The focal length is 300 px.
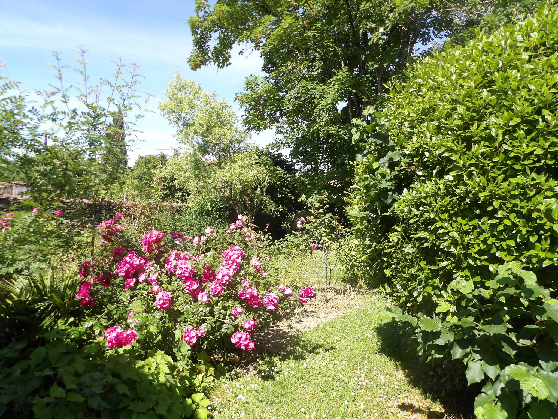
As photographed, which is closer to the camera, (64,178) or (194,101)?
(64,178)

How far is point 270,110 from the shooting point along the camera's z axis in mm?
11695

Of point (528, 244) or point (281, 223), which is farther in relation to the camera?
point (281, 223)

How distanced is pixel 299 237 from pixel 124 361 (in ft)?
18.1

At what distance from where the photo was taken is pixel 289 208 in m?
13.7

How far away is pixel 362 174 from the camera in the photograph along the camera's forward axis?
283cm

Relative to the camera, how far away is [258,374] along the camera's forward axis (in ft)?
10.7

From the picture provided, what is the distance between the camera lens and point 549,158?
1776 millimetres

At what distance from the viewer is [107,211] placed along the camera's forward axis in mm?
4727

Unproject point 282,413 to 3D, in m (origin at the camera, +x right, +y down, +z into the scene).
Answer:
(0.03, 1.78, 2.65)

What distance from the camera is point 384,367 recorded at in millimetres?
3348

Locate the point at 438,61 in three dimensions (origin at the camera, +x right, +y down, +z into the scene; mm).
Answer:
(1399, -1296, 2664)

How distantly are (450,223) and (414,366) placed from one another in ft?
6.80

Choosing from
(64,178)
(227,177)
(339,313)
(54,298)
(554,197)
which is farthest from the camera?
(227,177)

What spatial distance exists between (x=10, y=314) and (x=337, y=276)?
5.93 meters

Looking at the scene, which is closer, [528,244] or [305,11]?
[528,244]

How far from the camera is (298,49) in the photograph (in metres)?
10.2

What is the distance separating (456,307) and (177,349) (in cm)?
241

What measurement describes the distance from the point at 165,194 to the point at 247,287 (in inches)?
584

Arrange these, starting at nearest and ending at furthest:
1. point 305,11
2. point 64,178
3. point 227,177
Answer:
point 64,178, point 305,11, point 227,177

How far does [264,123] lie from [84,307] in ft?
33.5

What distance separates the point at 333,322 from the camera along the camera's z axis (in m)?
4.60

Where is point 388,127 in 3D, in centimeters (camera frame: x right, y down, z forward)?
(94, -71, 261)
